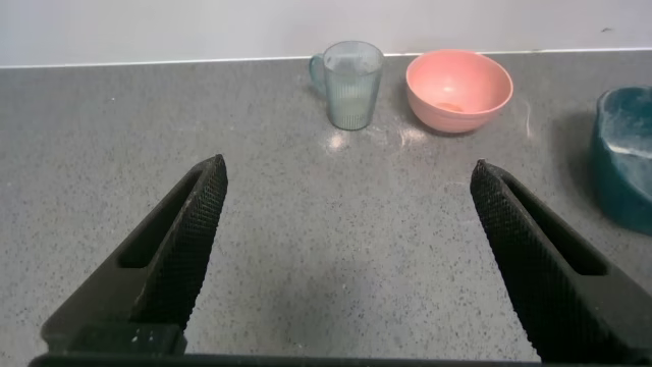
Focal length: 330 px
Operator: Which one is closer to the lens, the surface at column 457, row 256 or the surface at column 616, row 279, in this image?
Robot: the surface at column 616, row 279
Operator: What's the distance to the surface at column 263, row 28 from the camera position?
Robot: 23.4 inches
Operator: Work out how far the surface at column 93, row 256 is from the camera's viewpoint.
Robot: 15.8 inches
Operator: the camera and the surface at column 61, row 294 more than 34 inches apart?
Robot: no
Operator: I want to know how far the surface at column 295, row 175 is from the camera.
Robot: 18.3 inches
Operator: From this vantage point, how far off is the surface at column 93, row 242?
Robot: 16.3 inches
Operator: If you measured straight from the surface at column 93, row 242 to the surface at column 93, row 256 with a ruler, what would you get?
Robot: 0.8 inches
